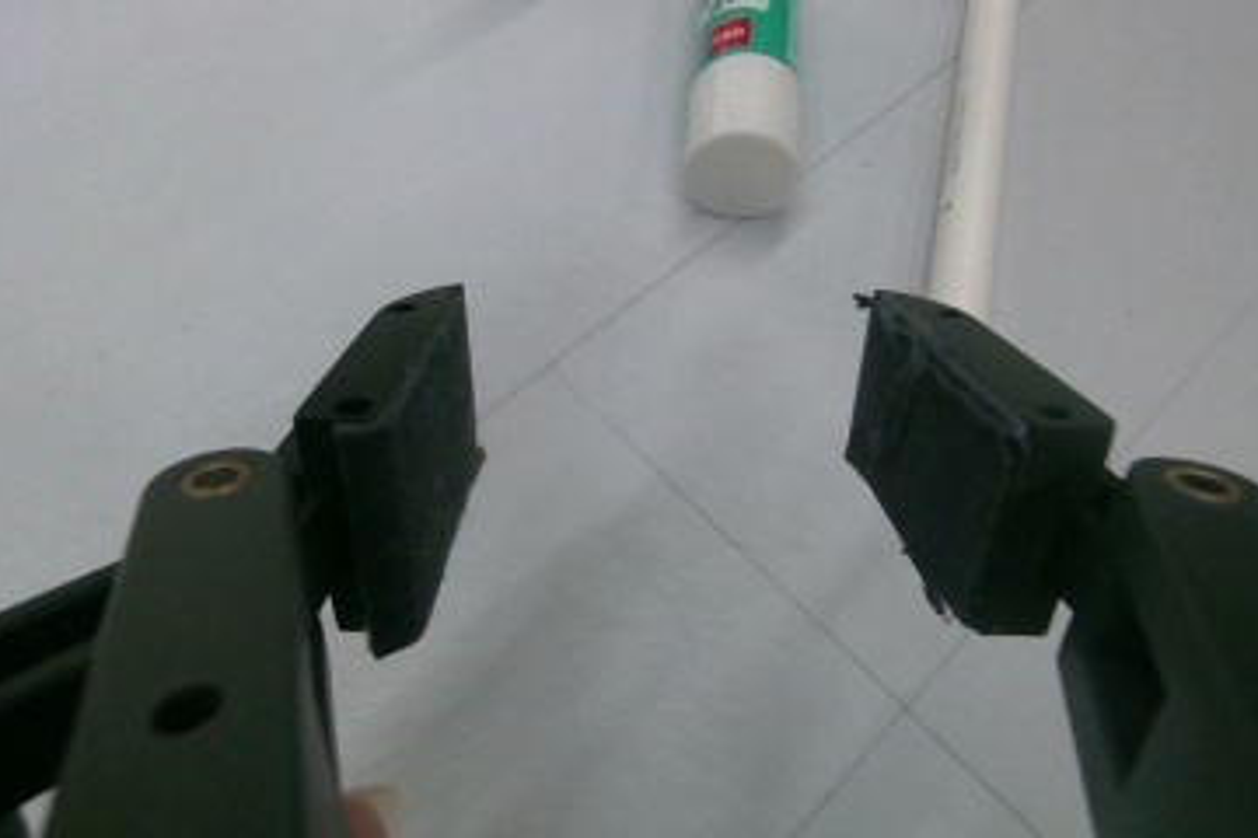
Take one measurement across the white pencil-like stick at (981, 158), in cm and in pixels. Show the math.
Actual size ≈ 1.3 cm
Endpoints: (950, 155), (1005, 161)
Size in the image = √((1005 − 950)² + (161 − 155)²) = 55 px
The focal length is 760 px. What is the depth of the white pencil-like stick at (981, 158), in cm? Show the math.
Distance from the camera = focal length × actual size / size in the image = 760 × 1.3 / 55 = 18.0 cm
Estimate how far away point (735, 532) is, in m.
0.140
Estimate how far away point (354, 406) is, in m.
0.075
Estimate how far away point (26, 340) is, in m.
0.165
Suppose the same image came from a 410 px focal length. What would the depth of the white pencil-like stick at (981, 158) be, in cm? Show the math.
Distance from the camera = focal length × actual size / size in the image = 410 × 1.3 / 55 = 9.7 cm
